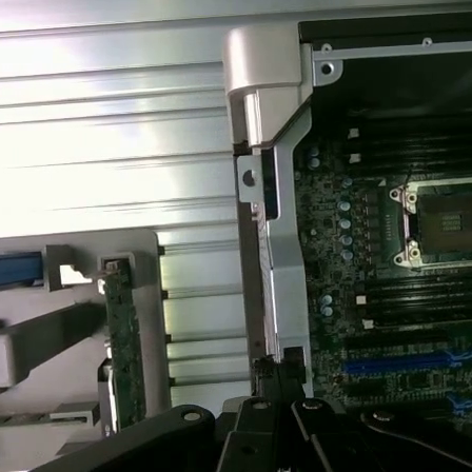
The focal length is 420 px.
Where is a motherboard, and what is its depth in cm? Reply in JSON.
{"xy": [446, 227], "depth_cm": 35.2}
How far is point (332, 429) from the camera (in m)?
0.098
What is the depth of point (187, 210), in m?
0.368
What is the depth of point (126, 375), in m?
0.311
